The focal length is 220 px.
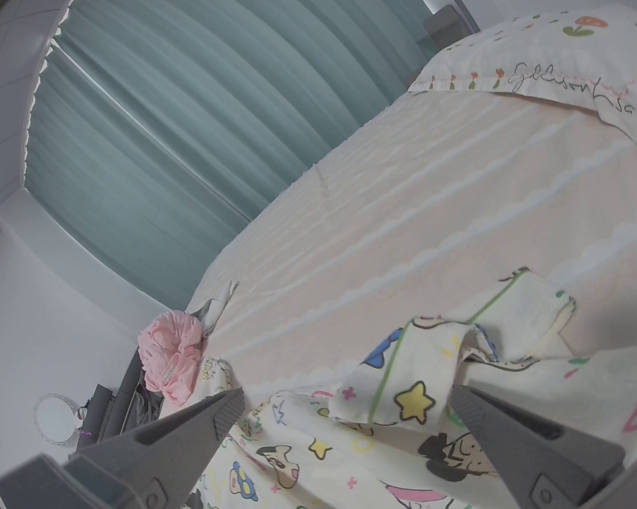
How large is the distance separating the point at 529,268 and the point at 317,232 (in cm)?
33.0

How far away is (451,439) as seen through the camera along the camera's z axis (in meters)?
0.069

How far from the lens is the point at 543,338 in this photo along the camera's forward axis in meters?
0.065

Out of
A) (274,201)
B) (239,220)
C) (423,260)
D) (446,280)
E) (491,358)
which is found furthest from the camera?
(239,220)

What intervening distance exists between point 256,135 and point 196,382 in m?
1.258

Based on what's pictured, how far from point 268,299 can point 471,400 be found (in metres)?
0.342

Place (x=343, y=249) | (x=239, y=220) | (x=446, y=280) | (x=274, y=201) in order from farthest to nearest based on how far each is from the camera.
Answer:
(x=239, y=220), (x=274, y=201), (x=343, y=249), (x=446, y=280)

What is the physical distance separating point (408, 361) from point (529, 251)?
11.5 cm

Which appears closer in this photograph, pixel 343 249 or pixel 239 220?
pixel 343 249

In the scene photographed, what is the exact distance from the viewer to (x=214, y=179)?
4.508 ft

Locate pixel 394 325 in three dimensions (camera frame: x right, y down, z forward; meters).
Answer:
(0.059, 0.055, 0.158)

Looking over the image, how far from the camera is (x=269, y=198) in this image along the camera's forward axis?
1440mm

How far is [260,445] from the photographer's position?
139 mm

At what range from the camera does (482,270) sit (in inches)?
5.17

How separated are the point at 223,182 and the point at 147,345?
1179 millimetres

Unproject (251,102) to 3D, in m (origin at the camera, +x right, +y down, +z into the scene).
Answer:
(-0.384, -0.842, 1.091)

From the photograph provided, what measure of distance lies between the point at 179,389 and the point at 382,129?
2.754ft

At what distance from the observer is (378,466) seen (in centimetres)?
7.5

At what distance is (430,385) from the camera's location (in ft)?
0.280

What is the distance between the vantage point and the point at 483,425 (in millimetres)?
49

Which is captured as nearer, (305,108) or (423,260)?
(423,260)

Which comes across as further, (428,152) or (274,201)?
(274,201)

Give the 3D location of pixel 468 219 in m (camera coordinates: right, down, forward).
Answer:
(0.132, -0.034, 0.171)
